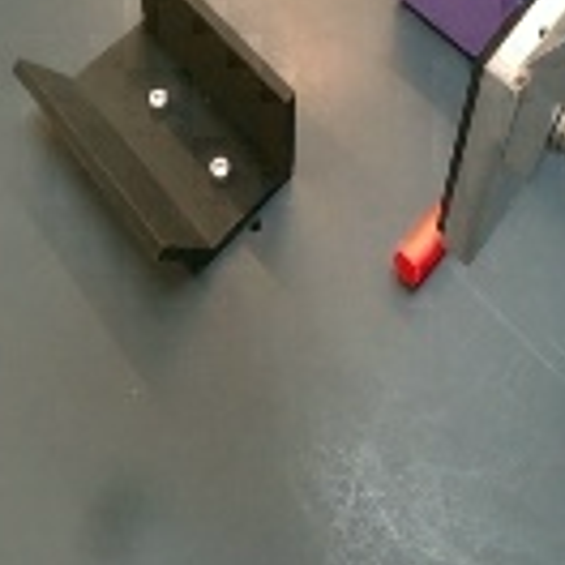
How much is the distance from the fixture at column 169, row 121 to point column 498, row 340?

7.5 inches

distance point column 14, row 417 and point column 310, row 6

9.5 inches

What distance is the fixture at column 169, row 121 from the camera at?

14.3 inches

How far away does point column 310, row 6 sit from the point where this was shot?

15.9 inches

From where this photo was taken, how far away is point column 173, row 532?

11.3 inches

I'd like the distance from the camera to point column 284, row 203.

13.7 inches

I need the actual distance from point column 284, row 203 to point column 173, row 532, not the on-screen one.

5.3 inches

